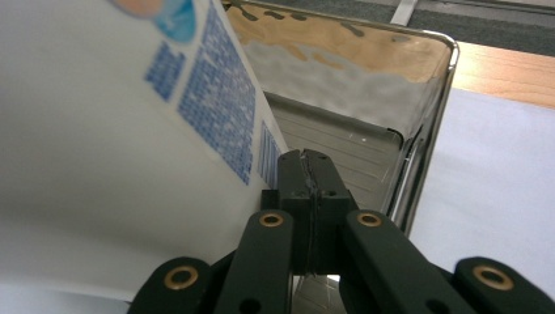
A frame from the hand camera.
Find the caddy and give the pixel. Format: JSON Answer: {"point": [367, 84]}
